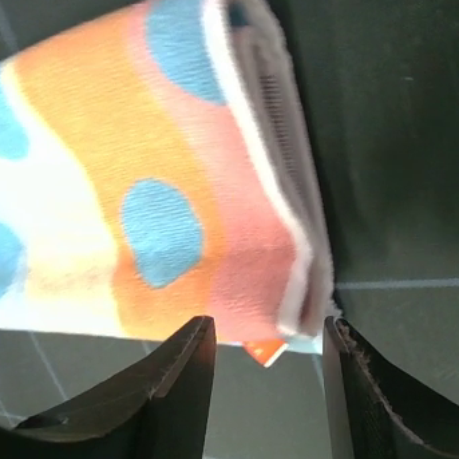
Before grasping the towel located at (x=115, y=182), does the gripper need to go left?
yes
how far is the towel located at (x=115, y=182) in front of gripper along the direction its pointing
Still 74 mm.
